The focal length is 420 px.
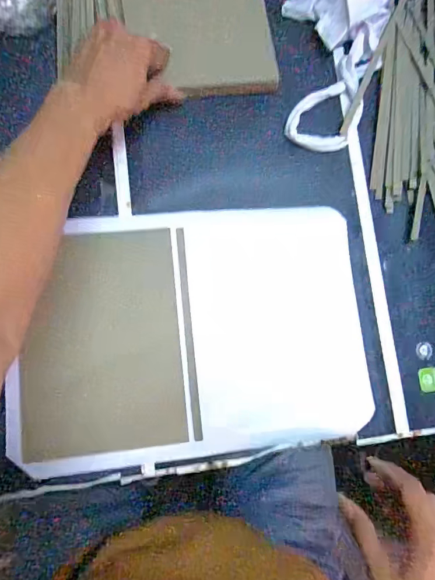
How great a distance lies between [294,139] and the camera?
1.662 ft

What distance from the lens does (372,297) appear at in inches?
19.25

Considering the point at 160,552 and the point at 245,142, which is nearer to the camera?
the point at 160,552

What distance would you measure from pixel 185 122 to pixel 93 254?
0.624 feet

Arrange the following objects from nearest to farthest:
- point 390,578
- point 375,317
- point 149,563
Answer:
point 390,578, point 149,563, point 375,317

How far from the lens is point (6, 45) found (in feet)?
1.674

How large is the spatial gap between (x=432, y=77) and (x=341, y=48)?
0.395ft

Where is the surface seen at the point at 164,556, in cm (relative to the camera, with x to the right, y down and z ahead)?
(-5.3, 26.5, 41.4)

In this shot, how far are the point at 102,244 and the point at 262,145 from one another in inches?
8.92

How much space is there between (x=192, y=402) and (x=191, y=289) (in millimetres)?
123

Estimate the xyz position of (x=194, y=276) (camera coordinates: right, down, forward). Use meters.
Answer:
(-0.026, -0.015, 0.470)

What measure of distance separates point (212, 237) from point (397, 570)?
35.8 cm

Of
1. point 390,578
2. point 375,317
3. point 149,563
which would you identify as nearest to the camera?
point 390,578

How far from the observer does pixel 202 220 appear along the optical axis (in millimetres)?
484

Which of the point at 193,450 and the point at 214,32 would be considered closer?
the point at 193,450

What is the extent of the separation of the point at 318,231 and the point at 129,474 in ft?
1.114

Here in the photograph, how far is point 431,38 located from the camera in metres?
0.539

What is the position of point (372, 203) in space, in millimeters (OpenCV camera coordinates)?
(189, -105, 506)

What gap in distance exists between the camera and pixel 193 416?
443mm

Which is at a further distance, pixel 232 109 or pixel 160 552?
pixel 232 109

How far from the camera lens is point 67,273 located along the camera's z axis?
44.9cm

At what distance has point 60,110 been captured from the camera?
0.339 m

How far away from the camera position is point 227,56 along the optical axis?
51.0 centimetres
